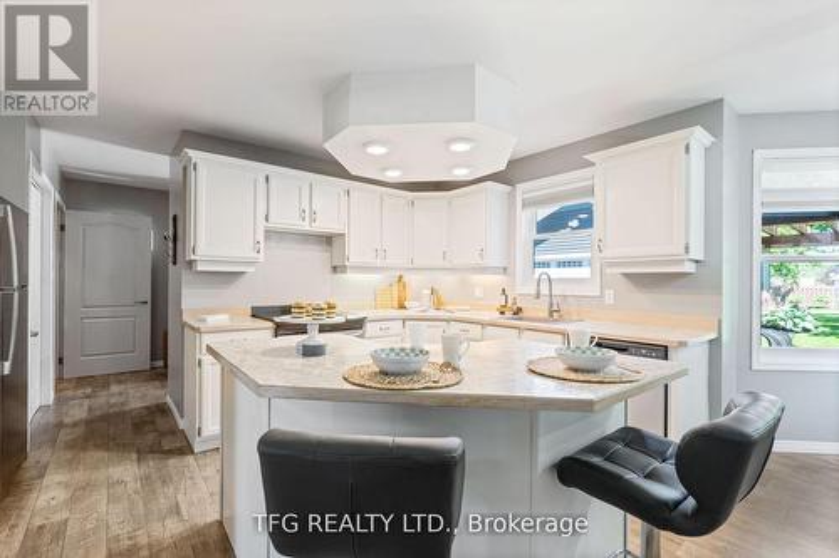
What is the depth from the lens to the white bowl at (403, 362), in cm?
145.4
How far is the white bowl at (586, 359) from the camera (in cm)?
153.0
